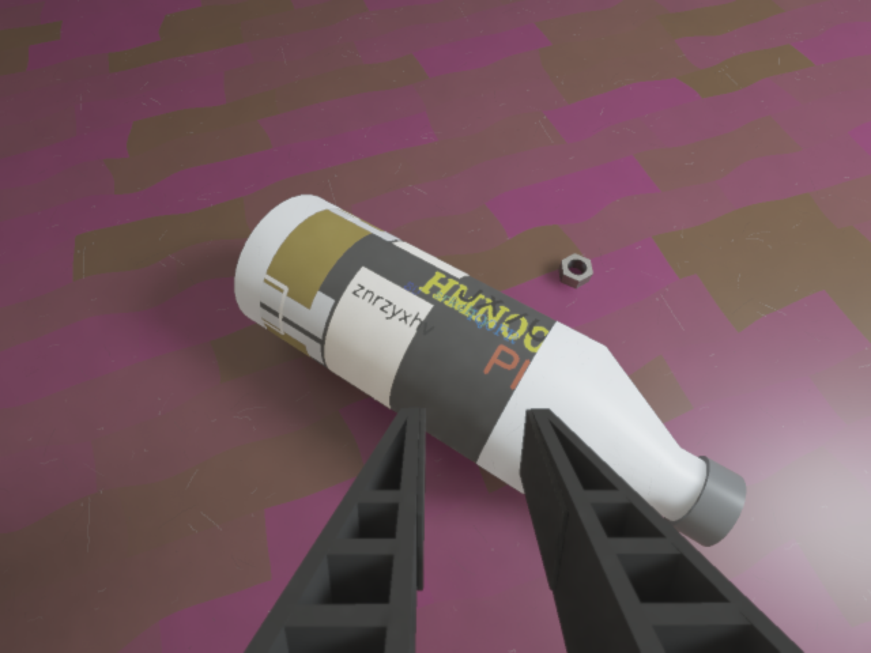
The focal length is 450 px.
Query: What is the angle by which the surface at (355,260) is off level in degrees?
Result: 3°
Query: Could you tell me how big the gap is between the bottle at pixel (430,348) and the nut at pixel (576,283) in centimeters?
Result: 5.3 cm
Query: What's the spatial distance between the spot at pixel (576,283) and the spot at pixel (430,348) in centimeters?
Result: 11.9 cm
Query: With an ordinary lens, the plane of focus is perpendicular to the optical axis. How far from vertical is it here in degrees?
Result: 63°
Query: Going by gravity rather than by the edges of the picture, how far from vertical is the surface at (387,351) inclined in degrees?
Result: 50°
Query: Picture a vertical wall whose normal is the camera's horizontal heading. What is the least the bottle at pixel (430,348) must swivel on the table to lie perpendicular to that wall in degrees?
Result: 55°
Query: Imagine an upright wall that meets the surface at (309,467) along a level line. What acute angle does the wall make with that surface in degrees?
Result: 90°
